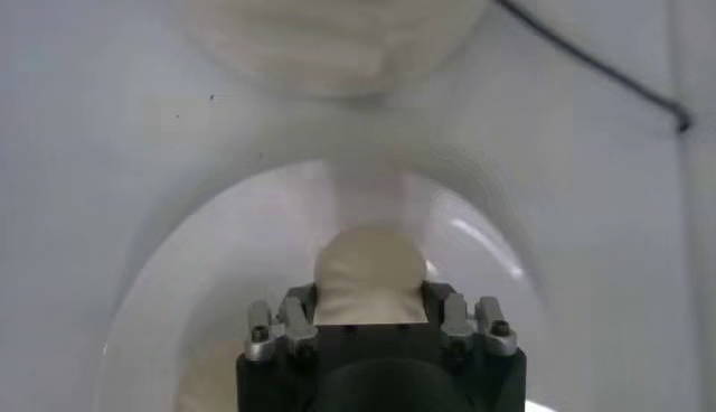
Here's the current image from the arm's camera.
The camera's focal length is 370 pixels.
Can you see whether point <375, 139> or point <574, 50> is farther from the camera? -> point <574, 50>
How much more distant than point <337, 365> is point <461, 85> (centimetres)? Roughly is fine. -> 18 cm
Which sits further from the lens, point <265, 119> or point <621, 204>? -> point <621, 204>
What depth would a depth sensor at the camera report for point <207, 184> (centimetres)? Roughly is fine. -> 27 cm
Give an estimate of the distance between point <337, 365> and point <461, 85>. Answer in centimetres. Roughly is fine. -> 26 cm
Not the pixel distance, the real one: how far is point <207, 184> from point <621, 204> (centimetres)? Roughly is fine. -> 36 cm
